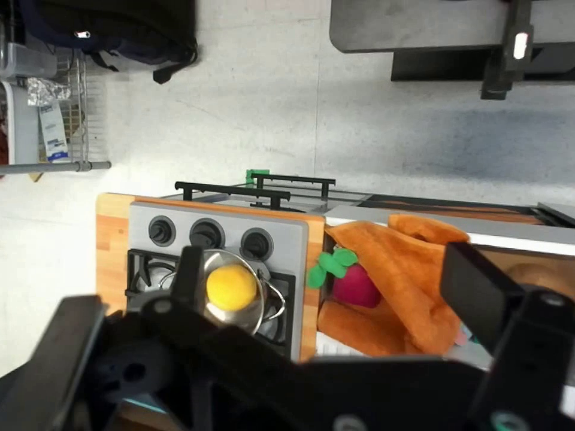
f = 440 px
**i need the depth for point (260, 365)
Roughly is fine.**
3 inches

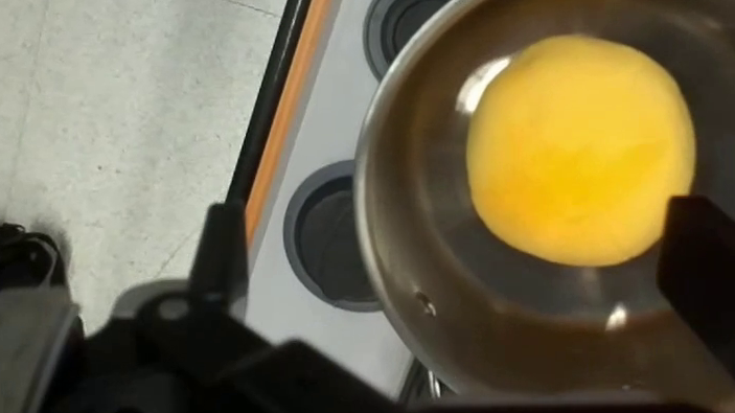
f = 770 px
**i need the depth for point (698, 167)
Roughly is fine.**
8 inches

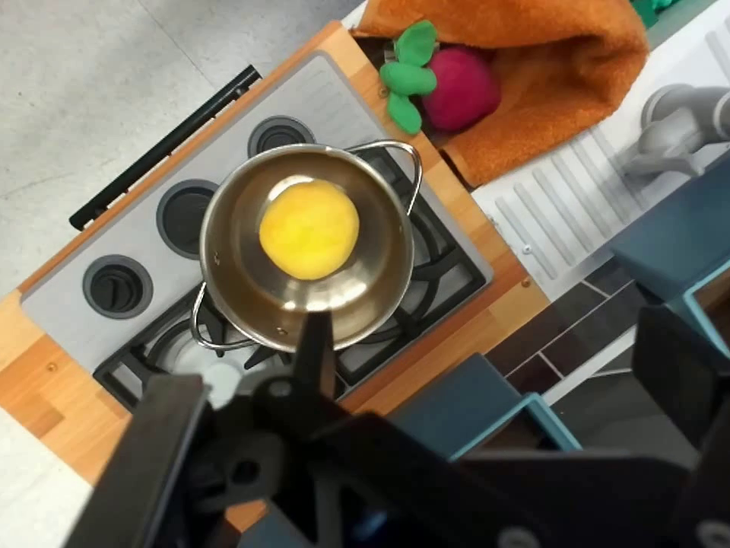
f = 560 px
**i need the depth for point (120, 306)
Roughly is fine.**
16 inches

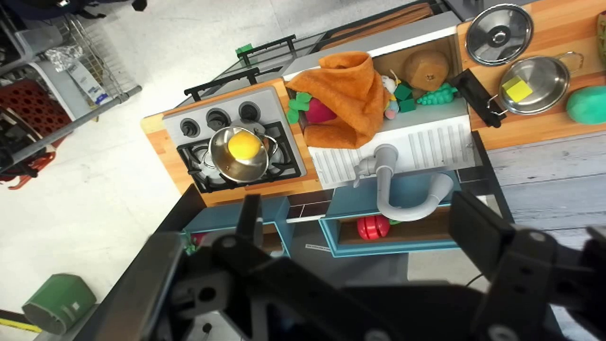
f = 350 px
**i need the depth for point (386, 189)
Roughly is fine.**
24 inches

